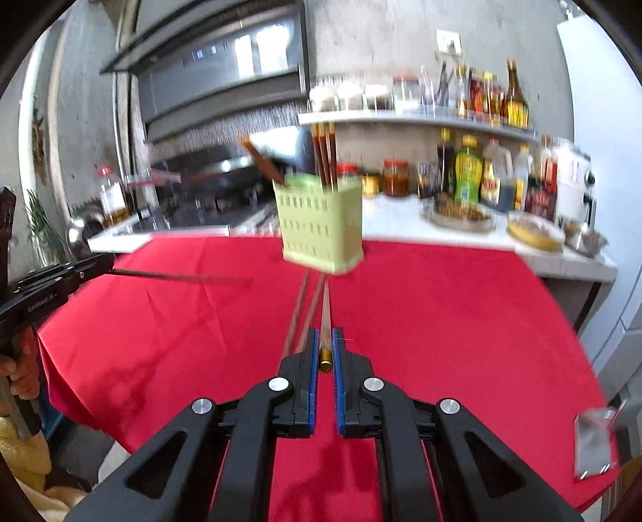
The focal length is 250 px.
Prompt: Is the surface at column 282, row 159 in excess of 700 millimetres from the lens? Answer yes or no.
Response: Yes.

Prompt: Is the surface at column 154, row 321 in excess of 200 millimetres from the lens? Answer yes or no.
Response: Yes.

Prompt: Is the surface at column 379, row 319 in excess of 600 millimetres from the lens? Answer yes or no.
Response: No.

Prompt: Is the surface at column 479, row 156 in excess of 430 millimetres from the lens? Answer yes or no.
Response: Yes.

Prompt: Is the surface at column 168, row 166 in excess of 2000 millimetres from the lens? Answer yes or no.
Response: No.

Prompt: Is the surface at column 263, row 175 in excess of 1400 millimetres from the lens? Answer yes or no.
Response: No.

